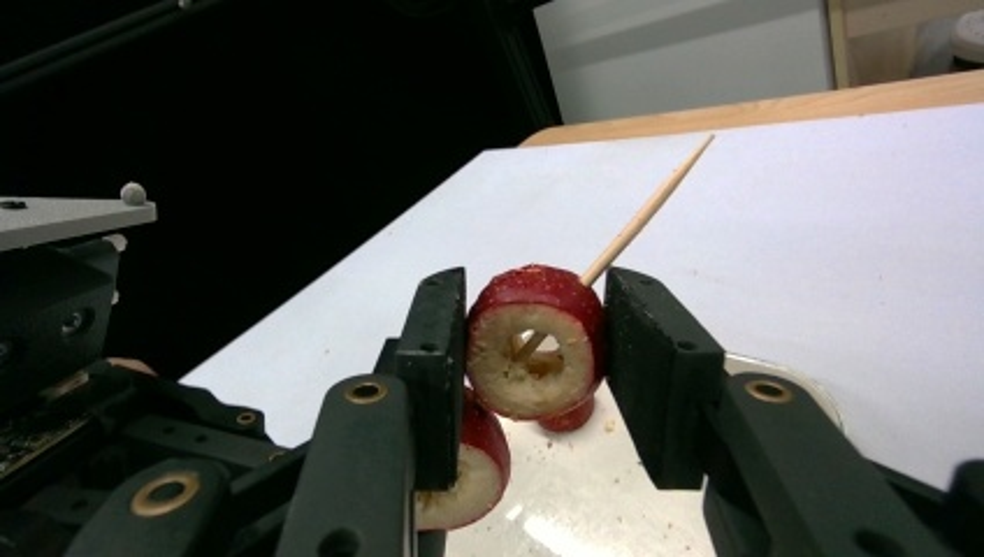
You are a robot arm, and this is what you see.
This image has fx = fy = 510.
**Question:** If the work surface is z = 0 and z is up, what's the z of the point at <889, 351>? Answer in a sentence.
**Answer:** Its height is 0.000 m.

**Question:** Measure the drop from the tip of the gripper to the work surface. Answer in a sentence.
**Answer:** The drop is 0.111 m.

